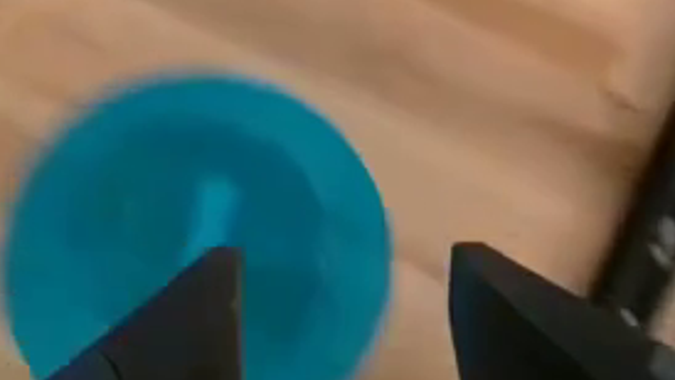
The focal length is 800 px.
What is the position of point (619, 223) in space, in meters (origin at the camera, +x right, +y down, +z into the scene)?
(0.106, 0.012, 0.310)

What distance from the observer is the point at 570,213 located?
306 mm

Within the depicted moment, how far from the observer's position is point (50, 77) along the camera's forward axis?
0.271 m

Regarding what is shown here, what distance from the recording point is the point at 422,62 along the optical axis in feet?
0.957

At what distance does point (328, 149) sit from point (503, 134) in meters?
0.066

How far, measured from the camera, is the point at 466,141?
0.297 meters

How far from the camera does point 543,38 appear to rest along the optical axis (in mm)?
298

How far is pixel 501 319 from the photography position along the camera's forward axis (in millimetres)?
89

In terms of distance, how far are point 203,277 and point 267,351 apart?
0.677ft

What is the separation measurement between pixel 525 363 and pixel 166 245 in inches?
8.51

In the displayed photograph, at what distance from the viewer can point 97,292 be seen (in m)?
0.281

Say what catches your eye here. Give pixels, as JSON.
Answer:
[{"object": "blue bowl", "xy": [193, 250]}]

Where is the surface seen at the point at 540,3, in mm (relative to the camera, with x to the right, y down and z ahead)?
(75, -69, 297)

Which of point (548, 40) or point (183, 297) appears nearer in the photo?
point (183, 297)

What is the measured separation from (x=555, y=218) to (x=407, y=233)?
5.7 centimetres

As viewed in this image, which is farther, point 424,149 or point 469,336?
point 424,149

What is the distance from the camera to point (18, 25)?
0.877 feet

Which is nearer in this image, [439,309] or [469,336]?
[469,336]
